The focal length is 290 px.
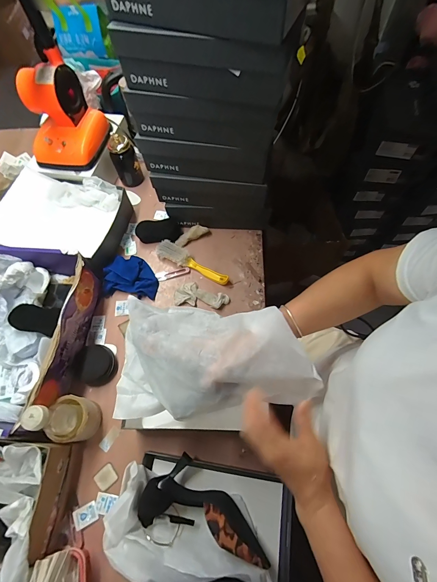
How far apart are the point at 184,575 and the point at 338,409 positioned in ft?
1.356

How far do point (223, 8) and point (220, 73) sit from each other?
0.287ft

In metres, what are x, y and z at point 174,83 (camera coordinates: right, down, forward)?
(-0.080, -0.374, 0.513)

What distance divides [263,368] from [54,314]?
21.29 inches

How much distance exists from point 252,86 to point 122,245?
1.820 feet

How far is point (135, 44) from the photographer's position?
1.561 feet

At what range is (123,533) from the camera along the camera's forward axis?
515 mm

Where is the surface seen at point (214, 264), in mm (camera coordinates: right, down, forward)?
(-10, -76, 810)

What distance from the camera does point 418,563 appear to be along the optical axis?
205 mm

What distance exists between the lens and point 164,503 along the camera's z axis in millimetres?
536

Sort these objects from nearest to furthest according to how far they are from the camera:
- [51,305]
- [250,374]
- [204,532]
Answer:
[250,374]
[204,532]
[51,305]

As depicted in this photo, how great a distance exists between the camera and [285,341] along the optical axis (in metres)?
0.413

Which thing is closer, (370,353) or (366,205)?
(370,353)

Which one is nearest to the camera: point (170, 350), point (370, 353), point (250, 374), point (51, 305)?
point (370, 353)

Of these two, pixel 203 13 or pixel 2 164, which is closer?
pixel 203 13

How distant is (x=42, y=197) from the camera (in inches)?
32.51

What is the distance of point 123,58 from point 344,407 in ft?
2.143

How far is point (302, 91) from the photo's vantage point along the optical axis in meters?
0.899

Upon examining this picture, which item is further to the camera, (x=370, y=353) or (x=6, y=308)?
(x=6, y=308)

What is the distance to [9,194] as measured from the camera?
801 mm

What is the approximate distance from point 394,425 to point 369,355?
0.074 metres

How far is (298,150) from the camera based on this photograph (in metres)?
1.072

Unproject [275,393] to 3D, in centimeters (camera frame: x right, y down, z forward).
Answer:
(8.5, 15.5, 43.0)
